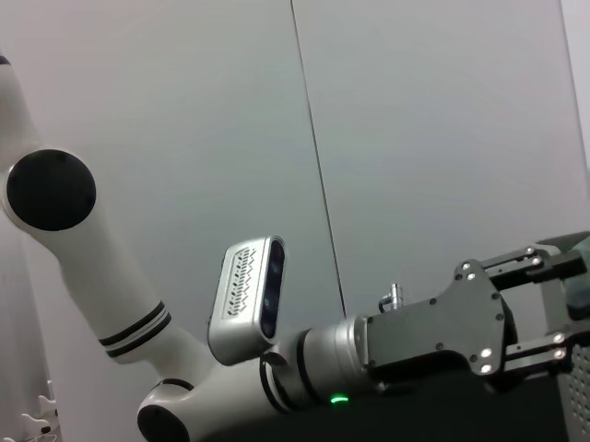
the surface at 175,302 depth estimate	723 millimeters
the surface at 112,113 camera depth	725 millimeters
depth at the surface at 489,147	811 millimeters
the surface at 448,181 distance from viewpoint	798 millimeters
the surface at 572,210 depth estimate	826 millimeters
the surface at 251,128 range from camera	754 millimeters
